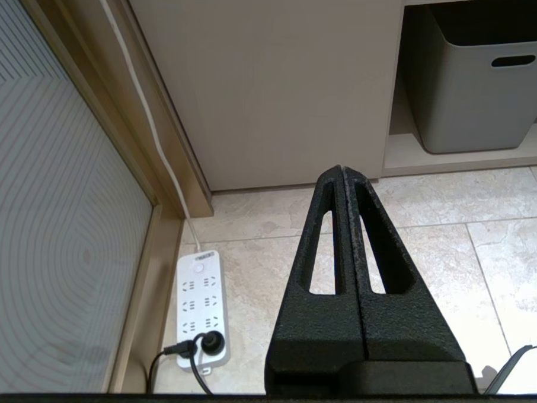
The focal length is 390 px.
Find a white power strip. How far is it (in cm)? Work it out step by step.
Position in the image: (202, 308)
Endpoints: (195, 253), (206, 374)
Apparent size = sqrt((206 - 195)**2 + (374 - 253)**2) = 121 px
Physical size ~ 24.3 cm
Depth = focal length * physical size / apparent size = 390 * 24.3 / 121 = 78.3 cm
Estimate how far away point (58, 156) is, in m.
0.518
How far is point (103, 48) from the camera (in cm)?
56.9
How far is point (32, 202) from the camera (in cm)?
46.3
